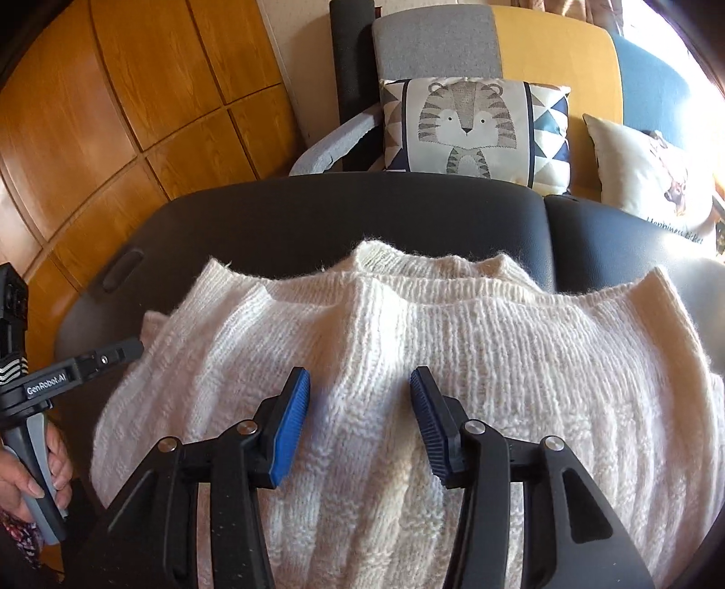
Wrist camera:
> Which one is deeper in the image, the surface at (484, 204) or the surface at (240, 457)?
The surface at (484, 204)
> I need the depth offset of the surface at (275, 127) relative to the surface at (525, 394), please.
947 millimetres
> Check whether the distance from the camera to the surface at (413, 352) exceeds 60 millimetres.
Yes
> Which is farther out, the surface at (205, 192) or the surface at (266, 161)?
The surface at (266, 161)
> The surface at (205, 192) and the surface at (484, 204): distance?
572 millimetres
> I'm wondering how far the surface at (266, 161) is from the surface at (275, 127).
180 millimetres
